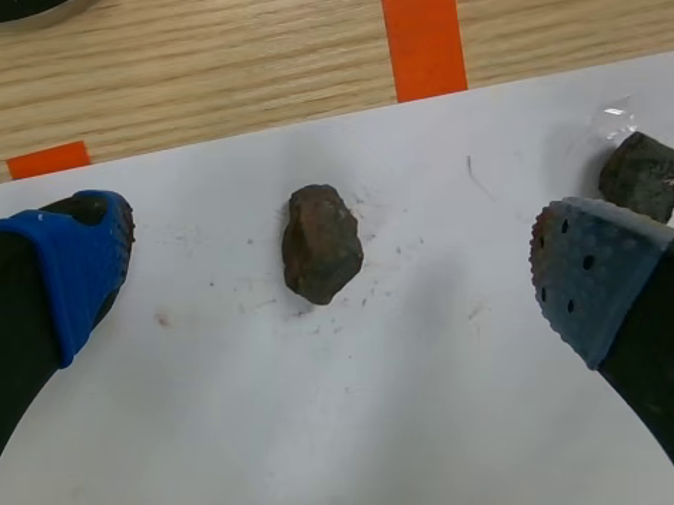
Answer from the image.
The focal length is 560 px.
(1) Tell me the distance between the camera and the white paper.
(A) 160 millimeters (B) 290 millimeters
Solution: (A) 160 millimeters
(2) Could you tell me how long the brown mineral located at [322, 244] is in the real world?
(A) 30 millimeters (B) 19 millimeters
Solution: (A) 30 millimeters
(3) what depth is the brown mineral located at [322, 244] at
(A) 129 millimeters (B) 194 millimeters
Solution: (A) 129 millimeters
